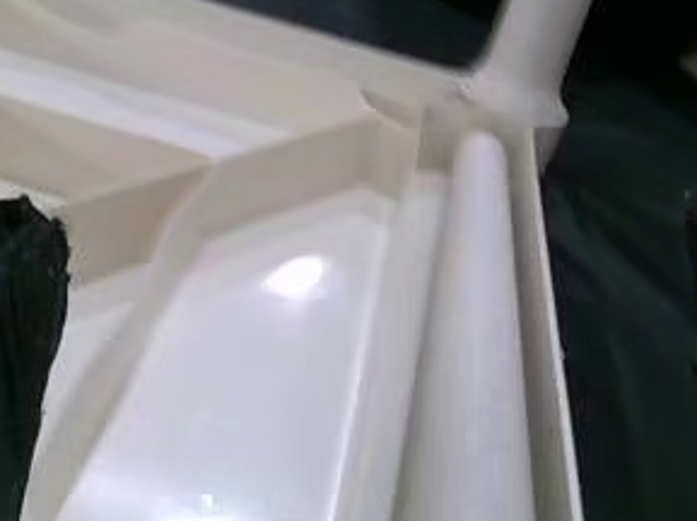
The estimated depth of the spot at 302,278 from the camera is 327 mm.
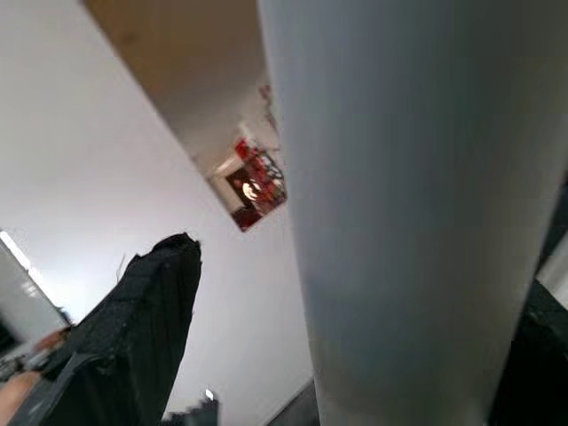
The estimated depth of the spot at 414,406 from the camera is 62 mm.
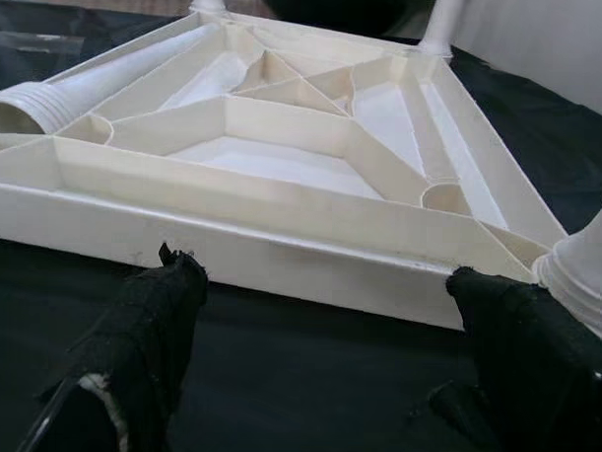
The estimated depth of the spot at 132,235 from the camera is 158 mm.
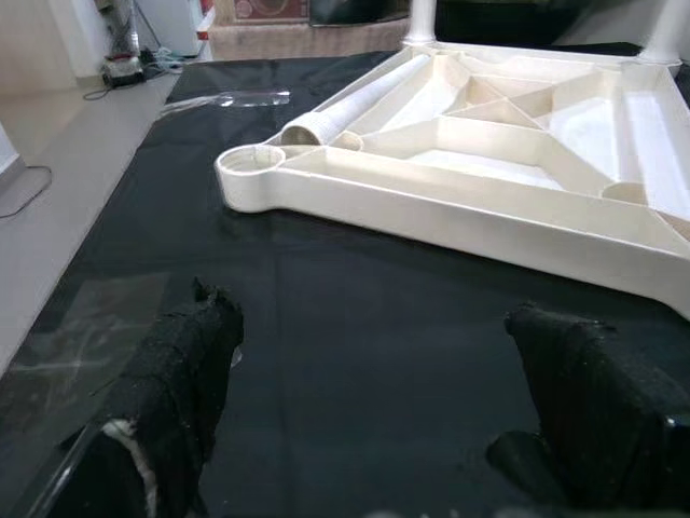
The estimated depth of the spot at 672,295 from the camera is 252 mm.
